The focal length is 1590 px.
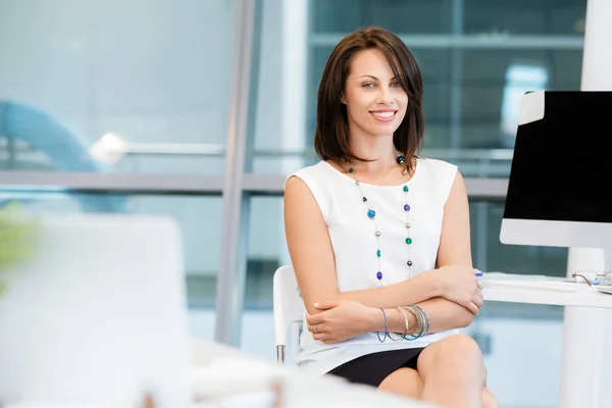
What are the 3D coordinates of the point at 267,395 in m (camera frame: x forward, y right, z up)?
(1.99, -0.05, -0.24)

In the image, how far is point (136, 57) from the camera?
7.43 m

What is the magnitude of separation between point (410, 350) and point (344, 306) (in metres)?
0.20

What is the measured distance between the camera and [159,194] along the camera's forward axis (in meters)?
7.34

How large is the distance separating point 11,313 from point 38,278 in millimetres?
54

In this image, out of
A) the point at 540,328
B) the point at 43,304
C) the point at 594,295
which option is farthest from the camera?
the point at 540,328

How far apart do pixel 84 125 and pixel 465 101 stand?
70.1 inches

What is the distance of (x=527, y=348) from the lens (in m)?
7.20

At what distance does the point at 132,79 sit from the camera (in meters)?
7.43

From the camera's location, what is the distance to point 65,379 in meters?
1.81

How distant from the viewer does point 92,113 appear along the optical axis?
7.44 meters

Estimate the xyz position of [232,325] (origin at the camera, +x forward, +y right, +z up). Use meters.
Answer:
(7.11, -0.33, -0.55)

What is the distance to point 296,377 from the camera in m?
2.09

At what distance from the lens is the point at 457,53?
730 cm

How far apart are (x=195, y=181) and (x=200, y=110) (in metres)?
0.45

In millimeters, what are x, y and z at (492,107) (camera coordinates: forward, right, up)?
(7245, 850, 440)

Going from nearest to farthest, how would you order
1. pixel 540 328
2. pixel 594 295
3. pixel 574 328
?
pixel 594 295 < pixel 574 328 < pixel 540 328

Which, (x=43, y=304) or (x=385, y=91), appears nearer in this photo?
(x=43, y=304)

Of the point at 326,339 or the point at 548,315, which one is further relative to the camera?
the point at 548,315

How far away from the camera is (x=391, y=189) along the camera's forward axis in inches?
163

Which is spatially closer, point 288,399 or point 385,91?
point 288,399

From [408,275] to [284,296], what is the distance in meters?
0.44

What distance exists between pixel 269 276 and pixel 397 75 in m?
3.41
